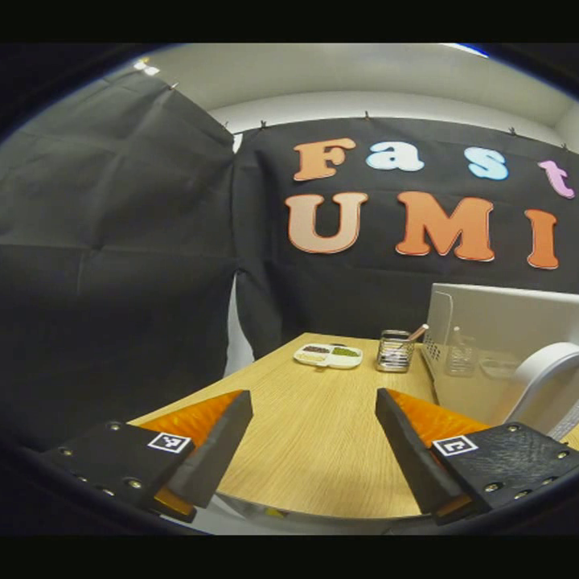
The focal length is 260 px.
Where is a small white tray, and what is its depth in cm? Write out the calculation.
Location: (314, 359)
Endpoints: (294, 353), (362, 358)
Apparent span = √((362 − 294)² + (358 − 353)²) = 68 px
Real span ≈ 17.1 cm
Depth = focal length × real span / apparent span = 260 × 17.1 / 68 = 65.4 cm
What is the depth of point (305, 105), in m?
1.104
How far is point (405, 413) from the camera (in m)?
0.114
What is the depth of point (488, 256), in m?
0.746
